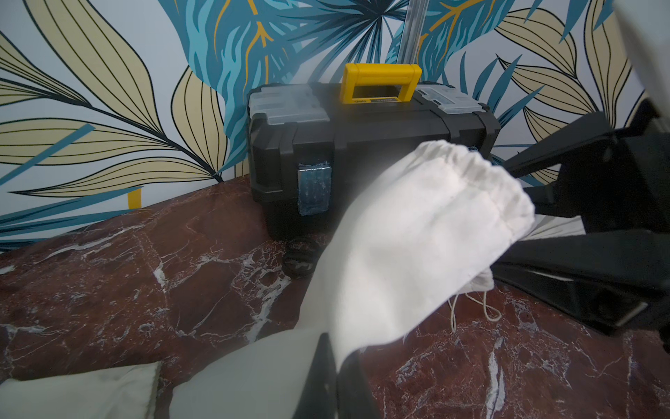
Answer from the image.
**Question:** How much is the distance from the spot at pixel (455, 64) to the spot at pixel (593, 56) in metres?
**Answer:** About 0.244 meters.

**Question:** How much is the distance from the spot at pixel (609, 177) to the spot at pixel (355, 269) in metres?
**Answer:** About 0.160 meters.

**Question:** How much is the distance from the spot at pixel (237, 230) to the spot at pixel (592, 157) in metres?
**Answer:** About 0.425 meters.

